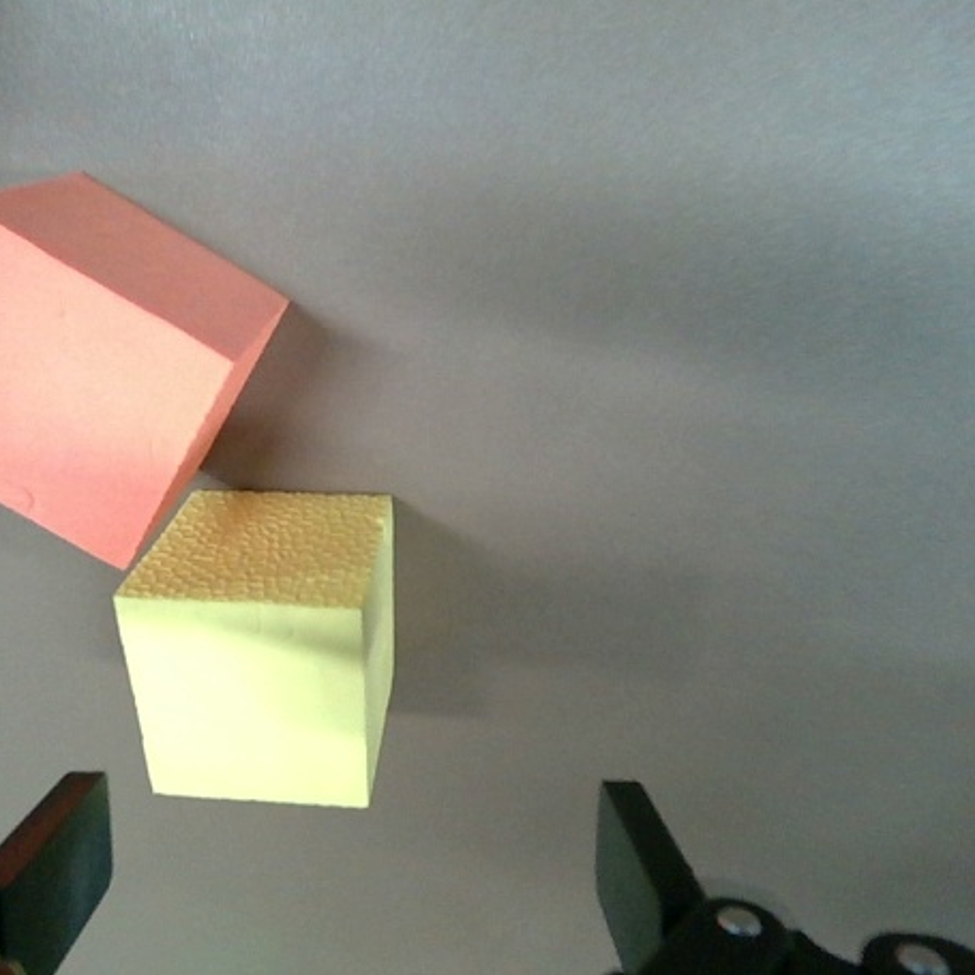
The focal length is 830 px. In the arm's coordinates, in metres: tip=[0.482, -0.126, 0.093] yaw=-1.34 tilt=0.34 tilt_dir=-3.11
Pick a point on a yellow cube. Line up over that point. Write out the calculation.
Yellow cube: at (262, 678)
Where the gripper would land: (383, 653)
Gap right in the picture ≈ -0.028 m
Gap up in the picture ≈ 0.003 m
Picture right, in the arm's axes = (cos(yaw), sin(yaw)) = (cos(-1.34), sin(-1.34)) = (0.229, -0.973)
Picture up, in the arm's axes = (-sin(yaw), cos(yaw)) = (0.973, 0.229)
Move = gap right × picture right + gap up × picture up = -0.028 × (0.229, -0.973) + 0.003 × (0.973, 0.229) = (-0.003, 0.028) m
Goal = tip + move = (0.482, -0.126) + (-0.003, 0.028) = (0.479, -0.098) m
Distance to move = √((-0.003)² + 0.028²) = 0.028 m
Lined up before moving (within 0.02 m)? 0.028 ≥ 0.02, so no
